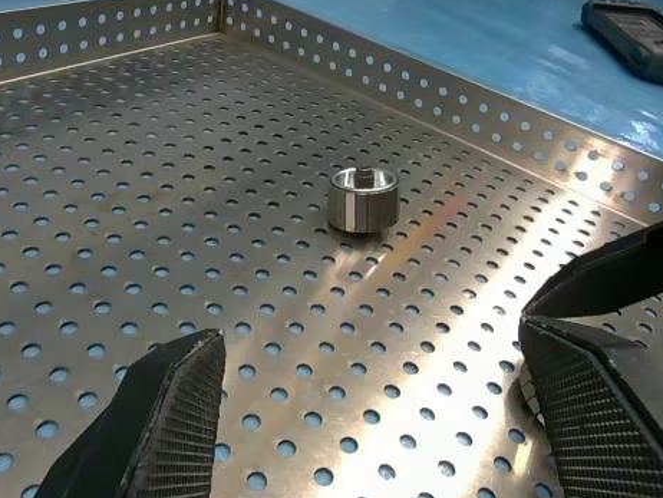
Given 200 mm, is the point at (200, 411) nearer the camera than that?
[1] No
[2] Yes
2
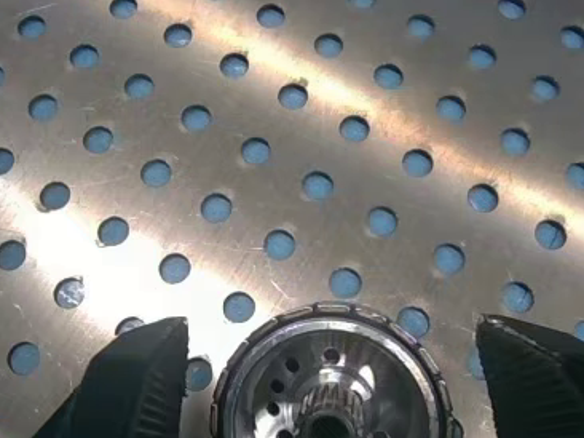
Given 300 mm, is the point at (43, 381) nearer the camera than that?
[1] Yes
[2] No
1
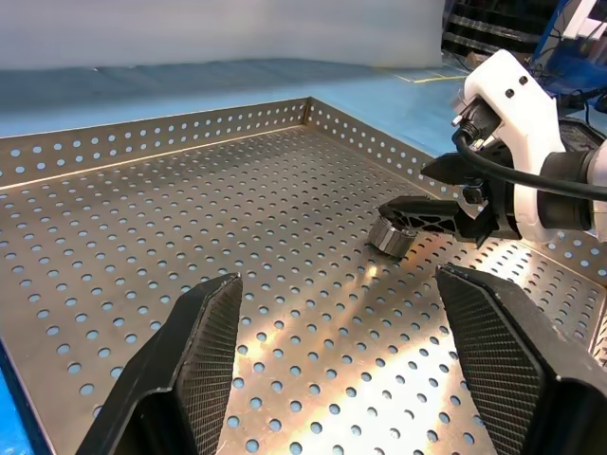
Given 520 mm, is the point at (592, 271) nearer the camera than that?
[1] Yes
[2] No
1
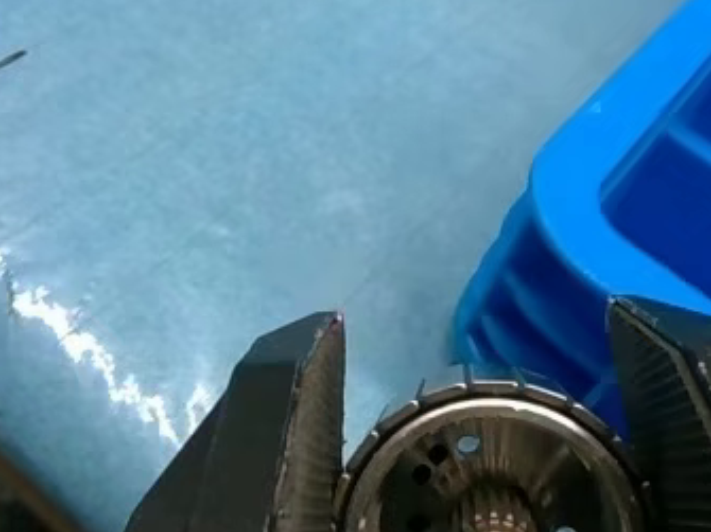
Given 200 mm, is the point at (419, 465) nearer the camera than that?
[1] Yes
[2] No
1
